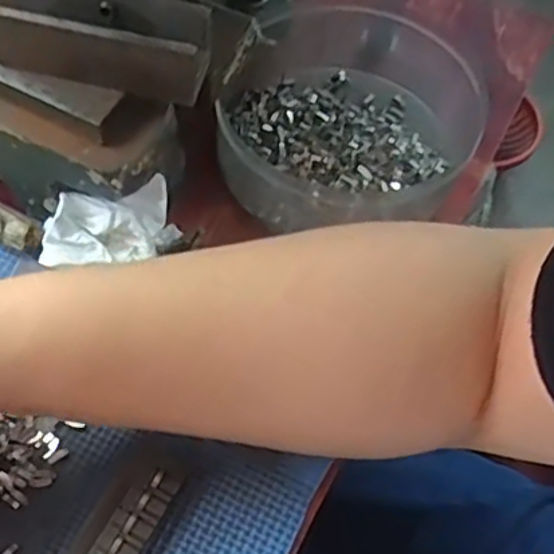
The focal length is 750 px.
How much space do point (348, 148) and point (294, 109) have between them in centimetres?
4.0

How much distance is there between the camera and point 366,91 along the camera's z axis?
468 mm

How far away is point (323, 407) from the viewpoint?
299mm

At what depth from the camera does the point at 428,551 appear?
44.6 centimetres

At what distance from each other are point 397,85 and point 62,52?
22.4cm

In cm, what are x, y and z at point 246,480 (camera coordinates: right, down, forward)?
(-1.3, 9.0, 32.4)

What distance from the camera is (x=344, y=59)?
1.596 feet

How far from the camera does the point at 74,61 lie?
1.079 feet

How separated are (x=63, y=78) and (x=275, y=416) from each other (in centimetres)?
17.5

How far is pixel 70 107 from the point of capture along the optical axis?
13.04 inches

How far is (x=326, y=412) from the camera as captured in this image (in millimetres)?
300

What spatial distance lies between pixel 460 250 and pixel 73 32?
0.594 ft

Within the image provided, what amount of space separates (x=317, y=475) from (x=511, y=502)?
0.177 m

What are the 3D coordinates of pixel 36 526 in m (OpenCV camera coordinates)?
(-0.103, 0.107, 0.303)

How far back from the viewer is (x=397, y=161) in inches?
17.19

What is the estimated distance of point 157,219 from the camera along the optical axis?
36.7cm

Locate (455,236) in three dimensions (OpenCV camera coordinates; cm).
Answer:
(7.2, -1.5, 32.1)

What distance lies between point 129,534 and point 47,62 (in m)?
0.205
